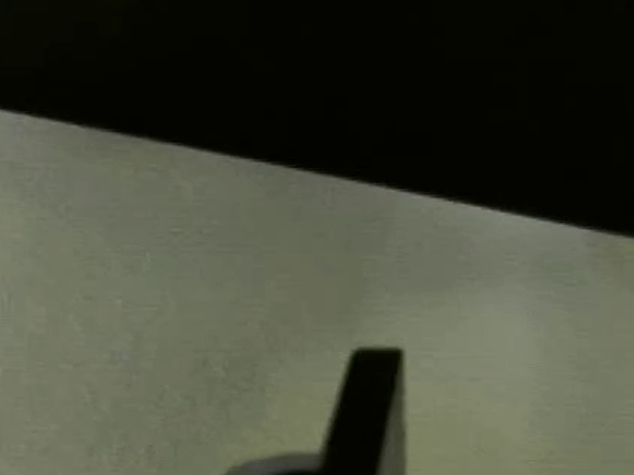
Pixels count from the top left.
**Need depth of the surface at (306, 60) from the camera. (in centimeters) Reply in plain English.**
Along the camera's viewing axis, the surface at (306, 60) is 61.9cm out.

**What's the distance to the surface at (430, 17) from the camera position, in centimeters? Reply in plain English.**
The surface at (430, 17) has a depth from the camera of 59.5cm.

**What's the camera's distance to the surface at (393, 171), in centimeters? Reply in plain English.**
The surface at (393, 171) is at a depth of 64.4cm.

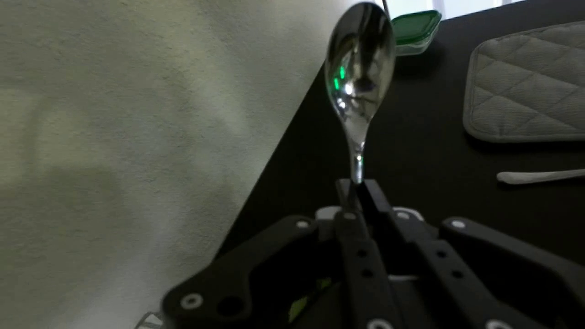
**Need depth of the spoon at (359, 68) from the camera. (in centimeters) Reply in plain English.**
Along the camera's viewing axis, the spoon at (359, 68) is 16.5cm out.

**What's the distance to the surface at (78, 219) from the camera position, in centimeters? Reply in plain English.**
The surface at (78, 219) has a depth from the camera of 28.4cm.

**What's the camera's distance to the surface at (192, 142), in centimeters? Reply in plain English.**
The surface at (192, 142) is at a depth of 38.4cm.

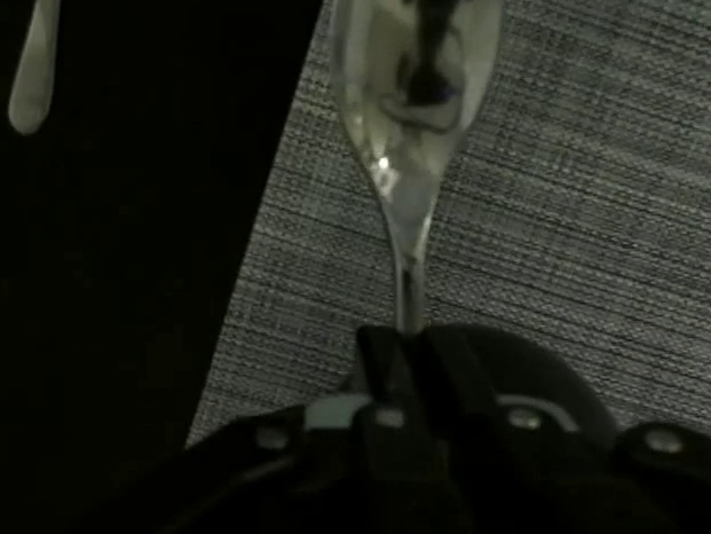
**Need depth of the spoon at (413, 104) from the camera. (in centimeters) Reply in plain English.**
Along the camera's viewing axis, the spoon at (413, 104) is 17.2cm out.

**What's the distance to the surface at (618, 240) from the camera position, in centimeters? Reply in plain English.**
The surface at (618, 240) has a depth from the camera of 33.1cm.

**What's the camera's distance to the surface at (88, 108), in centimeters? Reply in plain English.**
The surface at (88, 108) is at a depth of 29.6cm.

